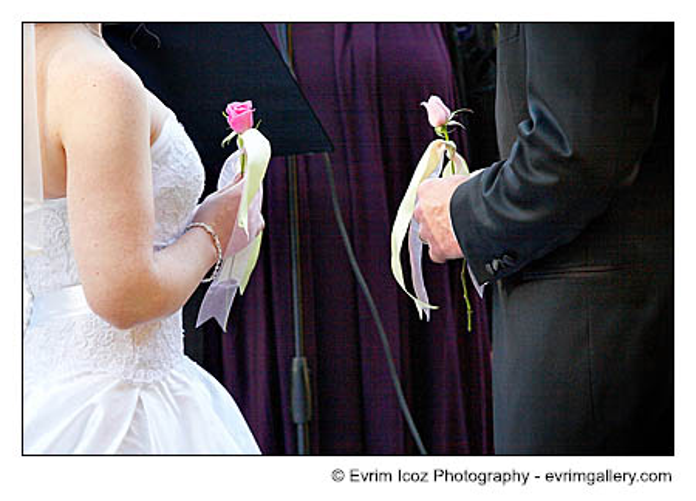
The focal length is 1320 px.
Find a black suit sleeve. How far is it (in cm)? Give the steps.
Position in the image: (565, 144)
Opposite edges: (478, 280), (636, 27)
Span in pixels = sqrt((636 - 478)^2 + (280 - 27)^2) = 298 px
Physical span: about 39.2 cm
Distance = focal length * physical span / span in pixels = 1320 * 39.2 / 298 = 173.6 cm
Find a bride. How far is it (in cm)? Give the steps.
Position in the image: (116, 265)
Opposite edges: (95, 23), (135, 453)
Span in pixels = sqrt((135 - 95)^2 + (453 - 23)^2) = 432 px
Physical span: about 61.4 cm
Distance = focal length * physical span / span in pixels = 1320 * 61.4 / 432 = 187.6 cm
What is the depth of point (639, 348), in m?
1.813
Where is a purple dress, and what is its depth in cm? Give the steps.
Position in the image: (334, 305)
Opposite edges: (356, 453), (362, 23)
Span in pixels = sqrt((362 - 356)^2 + (453 - 23)^2) = 430 px
Physical span: about 71.1 cm
Distance = focal length * physical span / span in pixels = 1320 * 71.1 / 430 = 218.3 cm
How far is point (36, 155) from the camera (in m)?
1.852
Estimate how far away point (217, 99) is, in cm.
207.5
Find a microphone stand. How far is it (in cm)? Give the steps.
Position in the image: (296, 271)
Opposite edges: (283, 23), (302, 453)
Span in pixels = sqrt((302 - 283)^2 + (453 - 23)^2) = 430 px
Physical span: about 71.6 cm
Distance = focal length * physical span / span in pixels = 1320 * 71.6 / 430 = 219.8 cm
